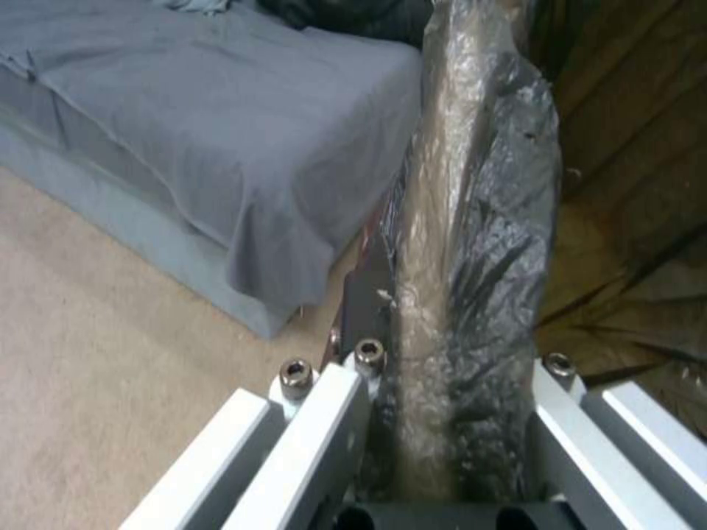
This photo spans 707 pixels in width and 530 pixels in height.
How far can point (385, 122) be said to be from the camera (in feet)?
2.38

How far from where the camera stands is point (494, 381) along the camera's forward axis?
0.280ft

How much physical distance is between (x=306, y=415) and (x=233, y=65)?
0.74m

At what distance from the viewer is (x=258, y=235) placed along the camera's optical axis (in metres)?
0.51

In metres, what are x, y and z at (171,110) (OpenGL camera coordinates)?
(-0.286, 0.185, -0.561)

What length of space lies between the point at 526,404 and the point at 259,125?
538 millimetres

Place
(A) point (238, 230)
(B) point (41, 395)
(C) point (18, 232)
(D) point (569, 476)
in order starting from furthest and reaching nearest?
(C) point (18, 232) > (B) point (41, 395) > (A) point (238, 230) > (D) point (569, 476)

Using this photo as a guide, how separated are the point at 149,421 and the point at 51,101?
1.543 feet

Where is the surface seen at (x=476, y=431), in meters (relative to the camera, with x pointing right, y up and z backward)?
(0.028, -0.028, -0.084)

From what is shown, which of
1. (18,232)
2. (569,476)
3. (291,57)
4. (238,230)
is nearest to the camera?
(569,476)

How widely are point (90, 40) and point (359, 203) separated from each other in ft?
1.96

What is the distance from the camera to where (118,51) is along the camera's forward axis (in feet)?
2.35

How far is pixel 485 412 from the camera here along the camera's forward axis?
84 millimetres

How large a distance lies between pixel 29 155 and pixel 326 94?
0.78m

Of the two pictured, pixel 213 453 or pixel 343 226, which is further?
pixel 343 226

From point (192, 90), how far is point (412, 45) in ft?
1.59

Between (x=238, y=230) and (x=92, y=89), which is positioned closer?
(x=238, y=230)

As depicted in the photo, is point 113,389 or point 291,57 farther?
point 291,57

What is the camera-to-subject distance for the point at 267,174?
19.37 inches

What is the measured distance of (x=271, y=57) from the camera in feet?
2.43

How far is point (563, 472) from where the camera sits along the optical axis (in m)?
0.07

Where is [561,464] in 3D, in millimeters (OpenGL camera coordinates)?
(43, -31, -75)

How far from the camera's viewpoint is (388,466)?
89mm
